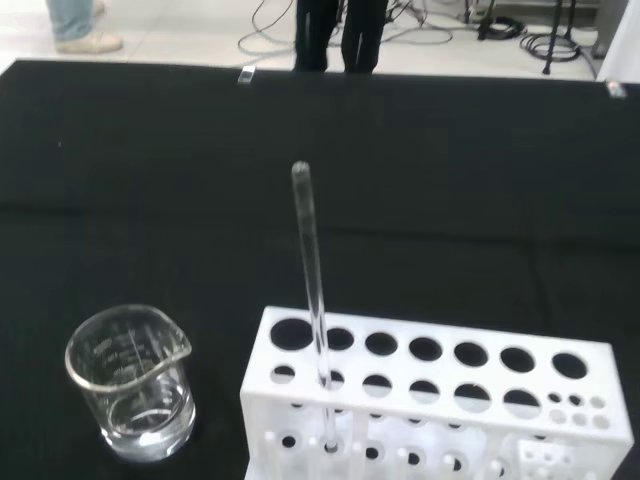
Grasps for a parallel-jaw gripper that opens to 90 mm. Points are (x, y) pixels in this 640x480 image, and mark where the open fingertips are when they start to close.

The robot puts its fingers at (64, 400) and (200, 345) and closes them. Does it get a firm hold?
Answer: Yes

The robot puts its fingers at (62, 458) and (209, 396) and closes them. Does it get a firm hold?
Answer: No

